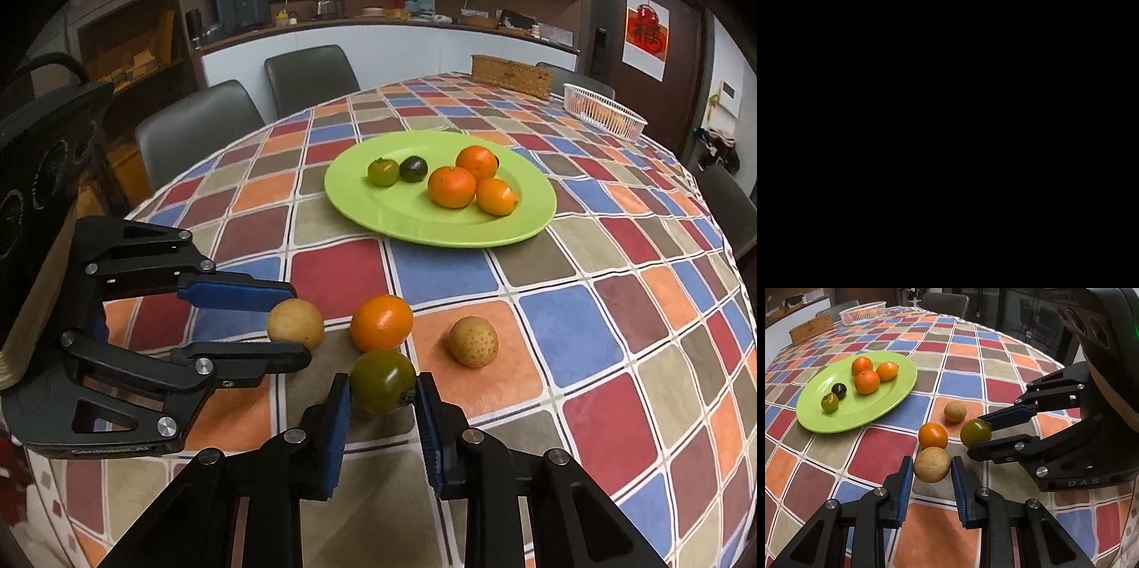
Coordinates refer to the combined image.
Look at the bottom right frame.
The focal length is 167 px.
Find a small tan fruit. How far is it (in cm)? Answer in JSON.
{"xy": [954, 411], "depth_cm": 19.6}
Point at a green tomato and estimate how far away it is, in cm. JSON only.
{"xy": [976, 432], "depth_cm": 14.1}
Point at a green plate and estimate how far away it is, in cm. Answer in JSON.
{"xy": [885, 408], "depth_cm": 20.1}
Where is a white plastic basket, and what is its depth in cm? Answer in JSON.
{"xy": [863, 313], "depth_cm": 65.5}
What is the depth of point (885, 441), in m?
0.189
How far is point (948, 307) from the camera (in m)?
0.656
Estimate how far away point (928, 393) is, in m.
0.249
